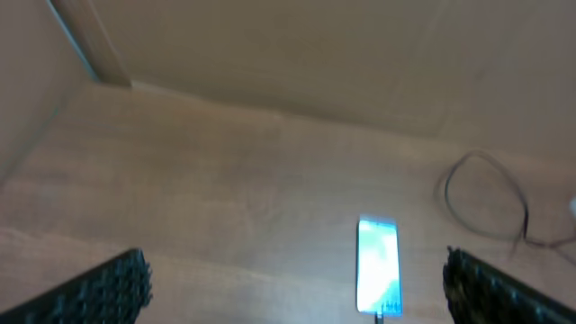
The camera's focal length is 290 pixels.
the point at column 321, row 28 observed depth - 21.3in
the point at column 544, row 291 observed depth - 20.7in
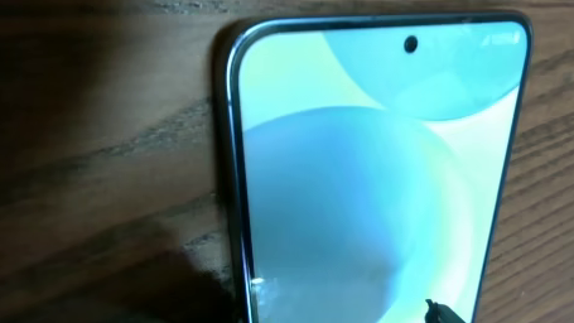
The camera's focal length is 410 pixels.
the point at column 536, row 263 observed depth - 6.0in
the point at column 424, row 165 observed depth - 3.7in
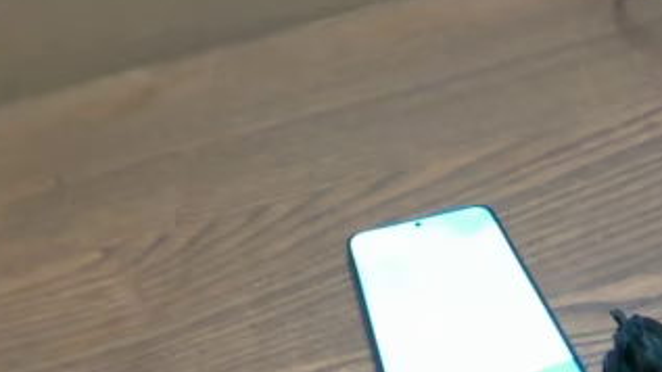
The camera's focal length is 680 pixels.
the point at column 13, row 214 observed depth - 17.6in
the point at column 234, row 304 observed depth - 13.6in
